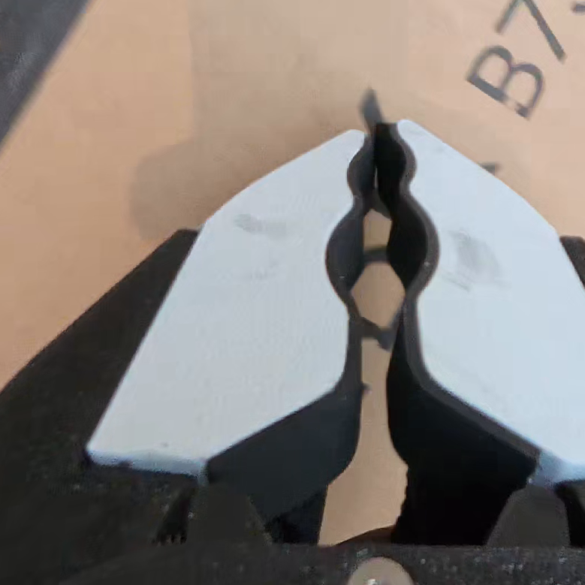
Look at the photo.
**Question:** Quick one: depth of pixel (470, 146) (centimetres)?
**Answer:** 14.5 centimeters

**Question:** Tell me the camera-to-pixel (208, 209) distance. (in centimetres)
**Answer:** 14.8 centimeters

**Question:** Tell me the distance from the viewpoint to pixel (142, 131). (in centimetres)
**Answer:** 14.2 centimeters

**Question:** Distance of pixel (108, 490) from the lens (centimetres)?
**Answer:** 6.9 centimeters

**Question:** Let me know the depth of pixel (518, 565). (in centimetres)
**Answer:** 5.5 centimeters

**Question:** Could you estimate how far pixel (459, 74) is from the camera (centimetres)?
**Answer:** 13.8 centimeters

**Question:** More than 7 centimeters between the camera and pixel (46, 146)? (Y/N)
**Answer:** Y

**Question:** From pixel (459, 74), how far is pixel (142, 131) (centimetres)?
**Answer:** 7.7 centimeters

